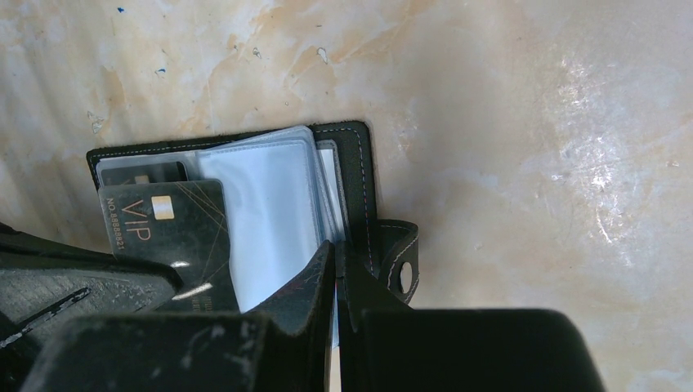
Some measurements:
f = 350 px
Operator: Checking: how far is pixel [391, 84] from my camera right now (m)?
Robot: About 0.133 meters.
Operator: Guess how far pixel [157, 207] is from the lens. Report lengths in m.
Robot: About 0.166 meters.
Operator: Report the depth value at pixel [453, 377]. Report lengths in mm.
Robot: About 30 millimeters.
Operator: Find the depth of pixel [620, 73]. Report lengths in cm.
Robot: About 10.8 centimeters.
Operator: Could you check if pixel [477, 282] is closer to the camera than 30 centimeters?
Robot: Yes.
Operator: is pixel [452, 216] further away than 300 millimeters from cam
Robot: No.
